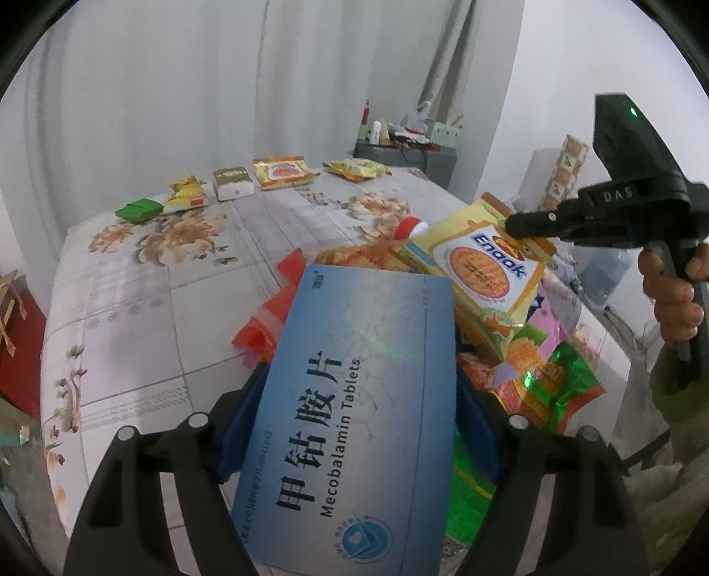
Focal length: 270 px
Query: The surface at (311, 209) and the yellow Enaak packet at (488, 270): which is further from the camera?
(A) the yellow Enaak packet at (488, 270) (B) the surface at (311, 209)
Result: B
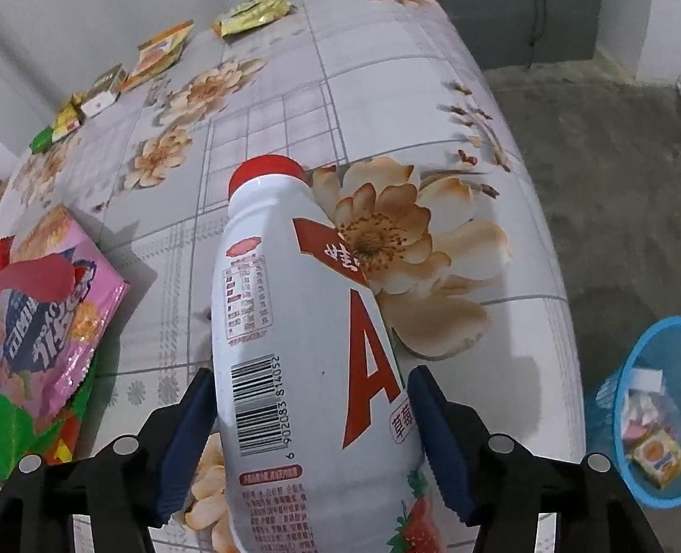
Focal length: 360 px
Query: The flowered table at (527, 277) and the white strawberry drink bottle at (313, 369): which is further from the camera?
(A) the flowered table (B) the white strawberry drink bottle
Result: A
